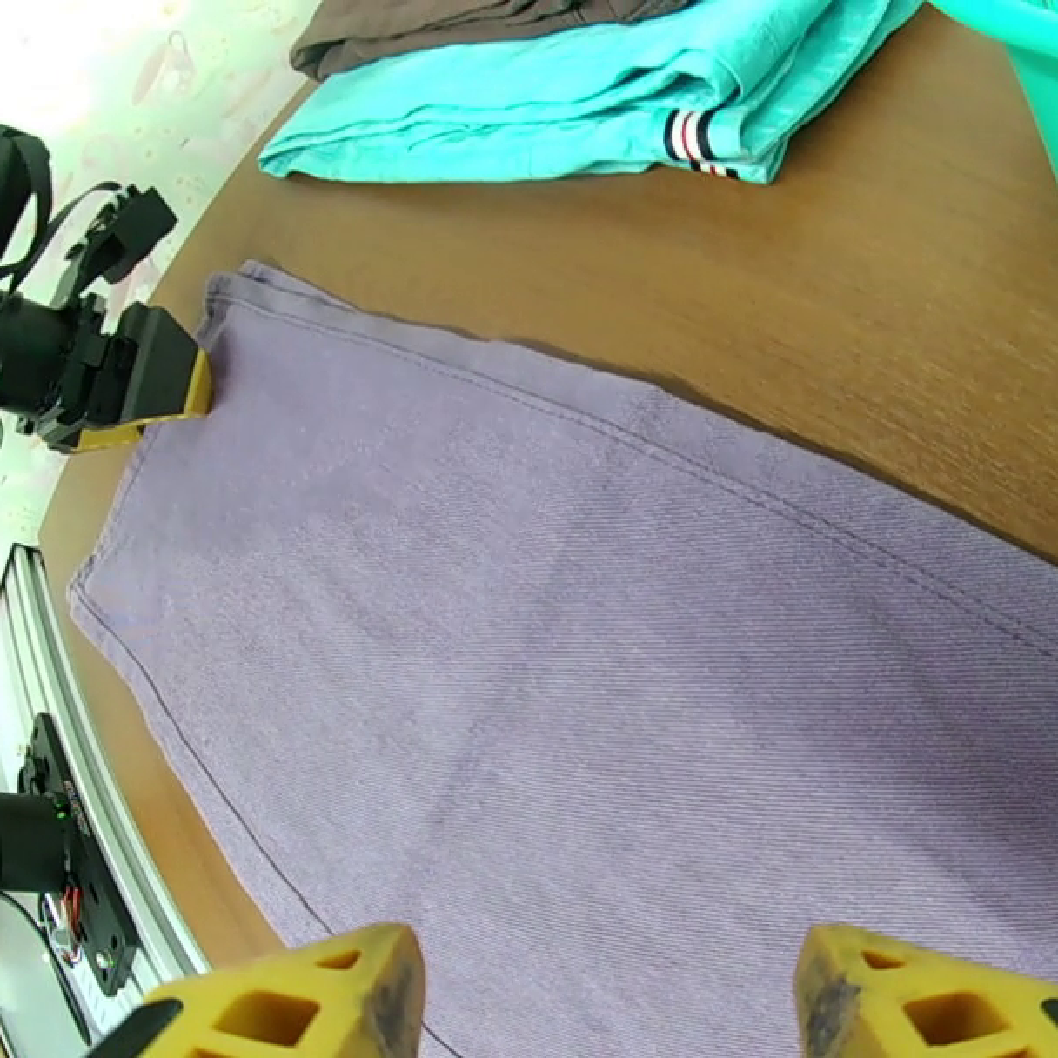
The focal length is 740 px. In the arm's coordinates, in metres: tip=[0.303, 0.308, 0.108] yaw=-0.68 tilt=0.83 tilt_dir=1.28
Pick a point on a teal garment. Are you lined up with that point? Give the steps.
Teal garment: pixel (709, 86)
Where the gripper would land, going straight down: (789, 863)
Error right in the image ≈ 0.004 m
Error up in the image ≈ 0.236 m
Image right, in the arm's axes = (cos(yaw), sin(yaw)) = (cos(-0.68), sin(-0.68)) = (0.778, -0.629)
Image up, in the arm's axes = (-sin(yaw), cos(yaw)) = (0.629, 0.778)
Move = error right · image right + error up · image up = 0.004 · (0.778, -0.629) + 0.236 · (0.629, 0.778) = (0.152, 0.181) m
New position = tip + move = (0.303, 0.308) + (0.152, 0.181) = (0.455, 0.489) m
Length of the move = √(0.152² + 0.181²) = 0.236 m
Lined up (within 0.02 m)? 0.236 ≥ 0.02, so no
